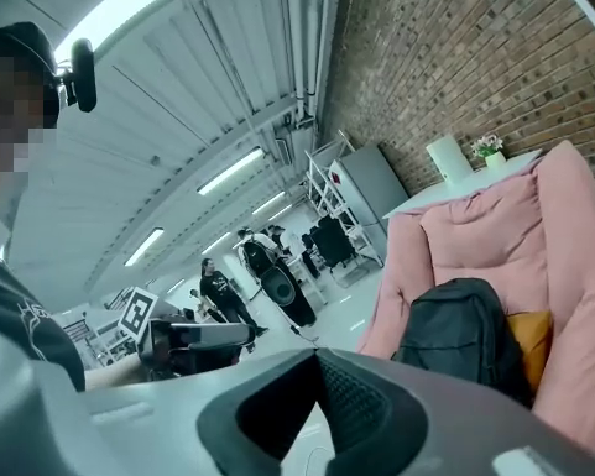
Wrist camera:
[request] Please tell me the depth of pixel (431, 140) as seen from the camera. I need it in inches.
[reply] 50.2 in
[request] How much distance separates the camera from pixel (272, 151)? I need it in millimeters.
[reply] 3774 mm
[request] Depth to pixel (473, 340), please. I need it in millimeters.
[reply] 227 mm
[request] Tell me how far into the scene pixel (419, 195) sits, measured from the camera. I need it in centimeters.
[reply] 149.9 cm
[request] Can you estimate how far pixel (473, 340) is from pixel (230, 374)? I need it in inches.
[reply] 16.0 in
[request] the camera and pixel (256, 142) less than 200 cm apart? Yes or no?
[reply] no
